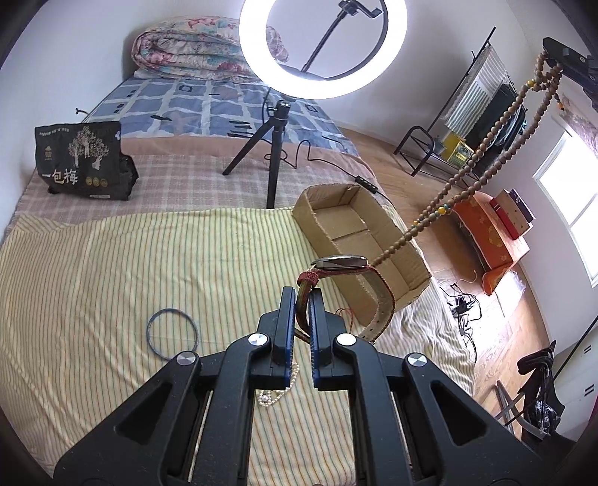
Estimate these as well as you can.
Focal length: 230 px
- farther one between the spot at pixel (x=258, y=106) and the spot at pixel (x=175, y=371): spot at pixel (x=258, y=106)
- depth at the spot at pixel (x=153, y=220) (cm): 32
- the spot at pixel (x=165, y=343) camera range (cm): 23
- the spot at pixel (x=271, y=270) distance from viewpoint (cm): 35
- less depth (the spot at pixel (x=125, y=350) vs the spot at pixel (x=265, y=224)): spot at pixel (x=125, y=350)
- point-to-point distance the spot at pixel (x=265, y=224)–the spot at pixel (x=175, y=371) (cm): 36
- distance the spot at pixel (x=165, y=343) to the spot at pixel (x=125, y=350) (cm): 6
